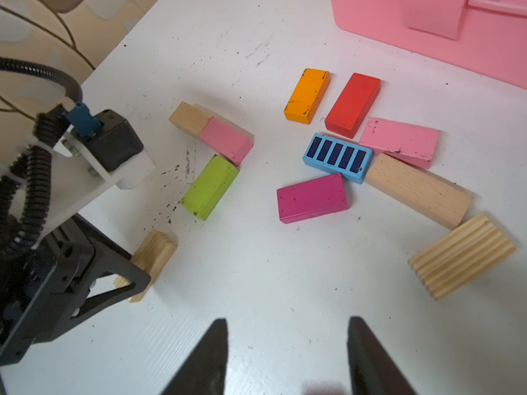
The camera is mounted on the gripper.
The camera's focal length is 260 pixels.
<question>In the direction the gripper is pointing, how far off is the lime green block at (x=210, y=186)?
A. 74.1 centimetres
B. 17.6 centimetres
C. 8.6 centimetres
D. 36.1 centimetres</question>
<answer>B</answer>
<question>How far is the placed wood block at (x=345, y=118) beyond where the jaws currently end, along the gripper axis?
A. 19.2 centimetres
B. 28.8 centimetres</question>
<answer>A</answer>
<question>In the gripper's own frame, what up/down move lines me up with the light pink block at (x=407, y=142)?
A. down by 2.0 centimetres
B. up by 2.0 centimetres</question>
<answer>B</answer>
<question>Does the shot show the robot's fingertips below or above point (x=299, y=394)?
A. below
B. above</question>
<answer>B</answer>
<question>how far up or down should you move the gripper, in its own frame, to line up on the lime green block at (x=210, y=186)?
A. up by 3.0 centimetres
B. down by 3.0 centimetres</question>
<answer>B</answer>
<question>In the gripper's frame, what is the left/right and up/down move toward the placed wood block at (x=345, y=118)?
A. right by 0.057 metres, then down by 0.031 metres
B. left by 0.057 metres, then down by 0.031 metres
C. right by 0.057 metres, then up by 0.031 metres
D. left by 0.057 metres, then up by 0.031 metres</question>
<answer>C</answer>
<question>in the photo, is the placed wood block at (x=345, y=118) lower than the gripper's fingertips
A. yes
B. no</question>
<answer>B</answer>
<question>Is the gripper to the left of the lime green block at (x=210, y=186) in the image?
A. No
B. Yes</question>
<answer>A</answer>
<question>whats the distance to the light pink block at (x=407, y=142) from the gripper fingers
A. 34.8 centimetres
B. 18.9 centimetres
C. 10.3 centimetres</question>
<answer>B</answer>
